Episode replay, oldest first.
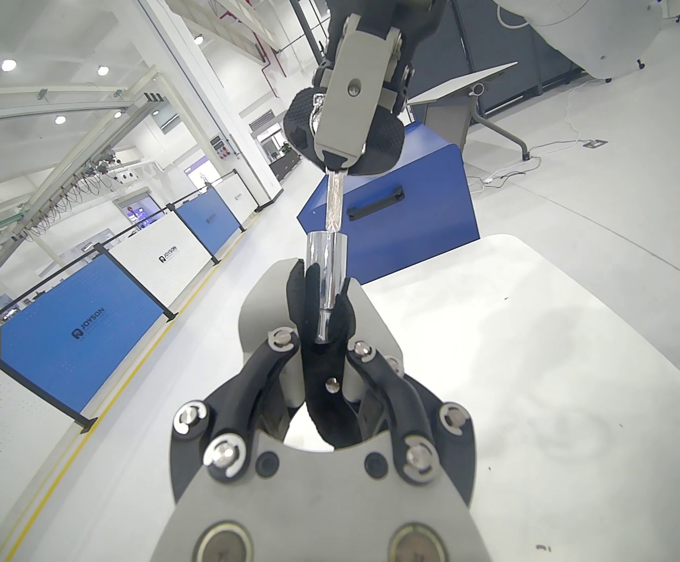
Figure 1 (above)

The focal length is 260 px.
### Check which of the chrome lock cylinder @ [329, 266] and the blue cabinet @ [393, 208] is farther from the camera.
the blue cabinet

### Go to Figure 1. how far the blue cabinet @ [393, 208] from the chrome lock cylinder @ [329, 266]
~0.55 m

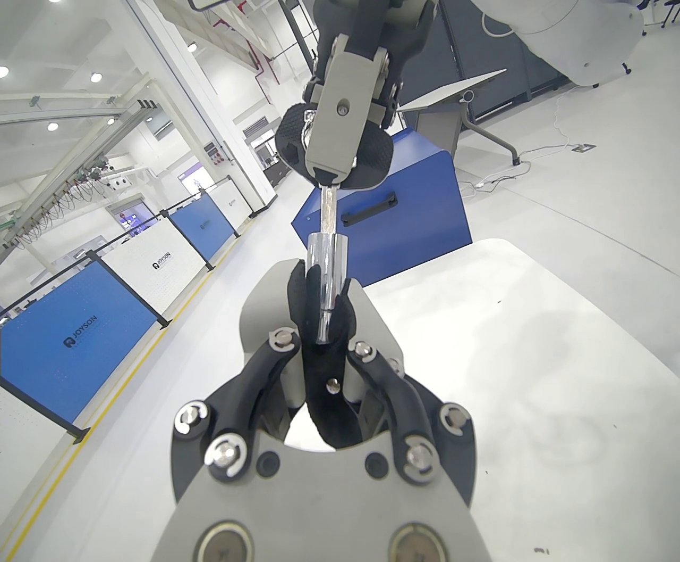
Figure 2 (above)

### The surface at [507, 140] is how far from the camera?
~2.53 m

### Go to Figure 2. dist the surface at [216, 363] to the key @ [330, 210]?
~2.11 m

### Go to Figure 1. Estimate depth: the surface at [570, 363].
~0.30 m

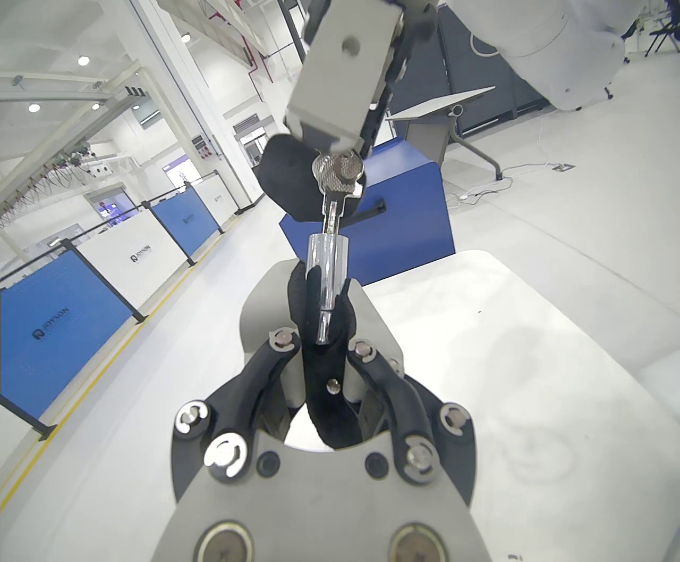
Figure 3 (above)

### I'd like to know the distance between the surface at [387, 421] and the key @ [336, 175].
~0.09 m

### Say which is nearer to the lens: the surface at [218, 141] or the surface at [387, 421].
the surface at [387, 421]

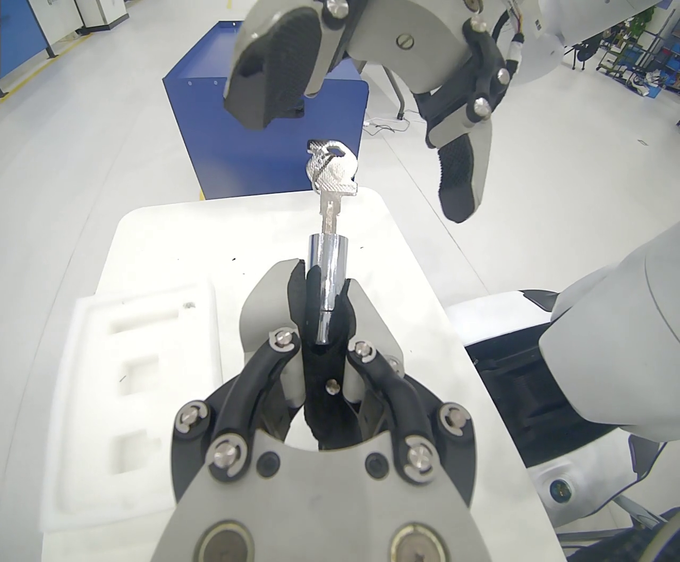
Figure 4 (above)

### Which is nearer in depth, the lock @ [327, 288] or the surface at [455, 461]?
the surface at [455, 461]

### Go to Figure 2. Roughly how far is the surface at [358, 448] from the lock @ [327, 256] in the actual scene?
~0.08 m

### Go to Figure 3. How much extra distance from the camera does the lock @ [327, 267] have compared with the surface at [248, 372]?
~0.04 m

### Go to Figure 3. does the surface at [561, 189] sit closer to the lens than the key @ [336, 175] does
no

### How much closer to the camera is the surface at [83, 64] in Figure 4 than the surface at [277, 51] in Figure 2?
2.80 m

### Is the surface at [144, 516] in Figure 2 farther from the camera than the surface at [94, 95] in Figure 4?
no

